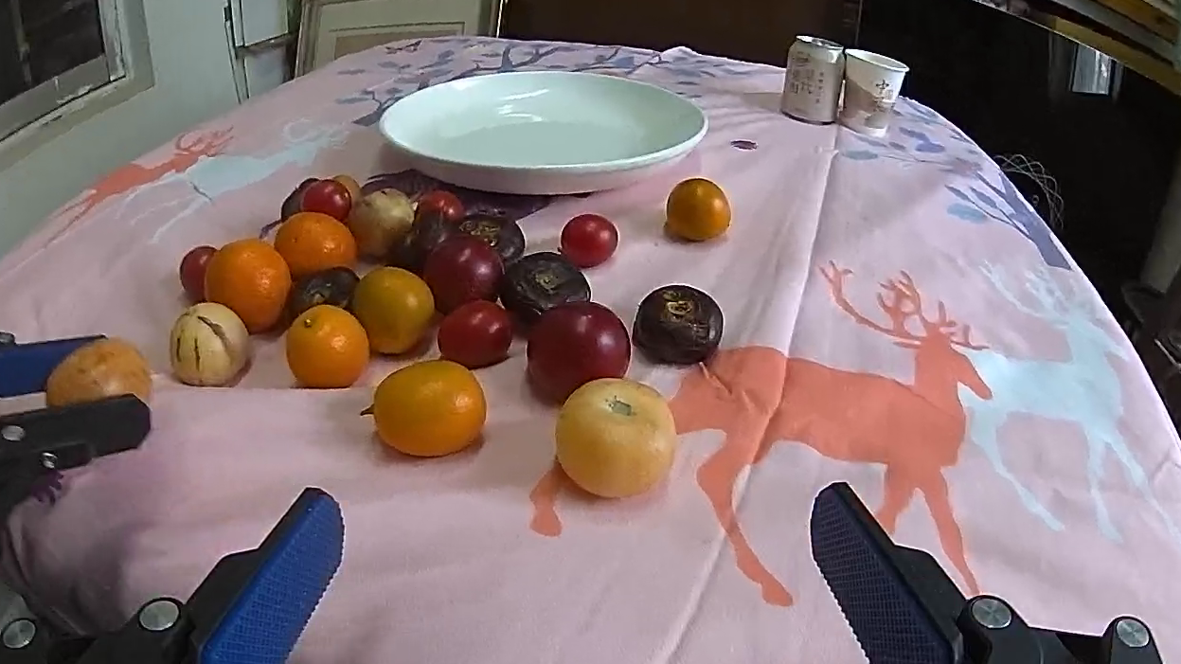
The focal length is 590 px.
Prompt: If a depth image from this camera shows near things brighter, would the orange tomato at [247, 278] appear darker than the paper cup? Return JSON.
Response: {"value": "no"}

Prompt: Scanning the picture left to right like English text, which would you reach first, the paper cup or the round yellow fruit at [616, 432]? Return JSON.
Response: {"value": "the round yellow fruit"}

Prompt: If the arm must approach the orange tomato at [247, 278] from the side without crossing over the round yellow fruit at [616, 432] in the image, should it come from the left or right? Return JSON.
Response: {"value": "left"}

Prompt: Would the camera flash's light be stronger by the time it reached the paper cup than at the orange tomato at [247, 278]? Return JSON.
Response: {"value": "no"}

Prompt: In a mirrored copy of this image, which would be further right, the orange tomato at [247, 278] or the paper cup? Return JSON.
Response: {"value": "the orange tomato"}

